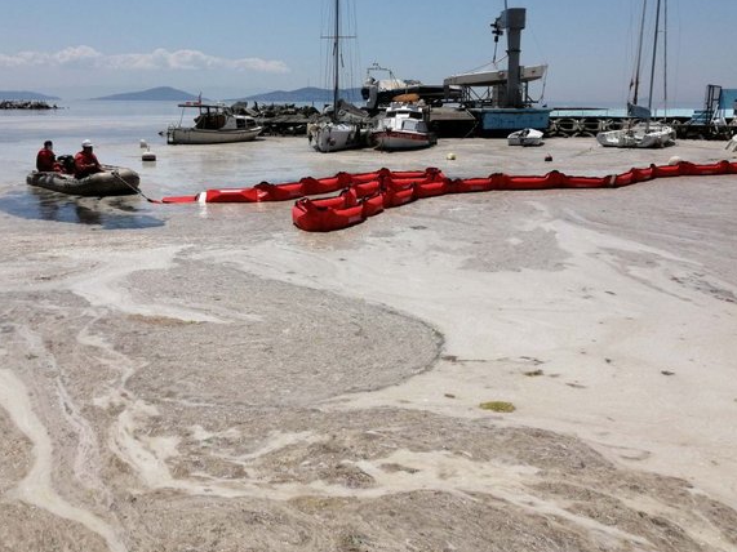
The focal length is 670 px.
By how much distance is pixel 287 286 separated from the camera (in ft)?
31.9

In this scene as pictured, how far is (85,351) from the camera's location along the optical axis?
7082 mm

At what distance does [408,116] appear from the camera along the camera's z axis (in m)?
38.1

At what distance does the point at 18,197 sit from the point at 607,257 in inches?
623

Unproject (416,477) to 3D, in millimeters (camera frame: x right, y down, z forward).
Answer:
(323, 1373, 4622)

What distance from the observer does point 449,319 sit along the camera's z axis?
826 centimetres

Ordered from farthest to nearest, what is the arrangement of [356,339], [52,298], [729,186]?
[729,186], [52,298], [356,339]

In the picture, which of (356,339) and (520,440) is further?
(356,339)

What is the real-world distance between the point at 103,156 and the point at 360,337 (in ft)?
103

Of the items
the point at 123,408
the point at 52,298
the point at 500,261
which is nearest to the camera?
the point at 123,408

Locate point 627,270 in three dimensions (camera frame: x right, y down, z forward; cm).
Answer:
(416, -10, 1087)

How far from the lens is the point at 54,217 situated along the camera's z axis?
15732mm

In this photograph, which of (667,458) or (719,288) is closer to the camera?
(667,458)

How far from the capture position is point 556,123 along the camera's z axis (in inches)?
2001

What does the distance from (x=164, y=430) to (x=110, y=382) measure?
124 cm

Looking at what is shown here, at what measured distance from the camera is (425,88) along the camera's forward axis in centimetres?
5444

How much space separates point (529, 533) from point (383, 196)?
13.2m

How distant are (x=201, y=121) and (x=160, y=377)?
1547 inches

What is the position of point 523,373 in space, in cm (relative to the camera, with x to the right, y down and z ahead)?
(149, 94, 655)

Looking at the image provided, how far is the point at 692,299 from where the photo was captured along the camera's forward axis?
9.20m

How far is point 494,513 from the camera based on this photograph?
13.8 ft

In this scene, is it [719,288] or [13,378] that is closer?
[13,378]

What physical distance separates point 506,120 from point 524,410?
142ft
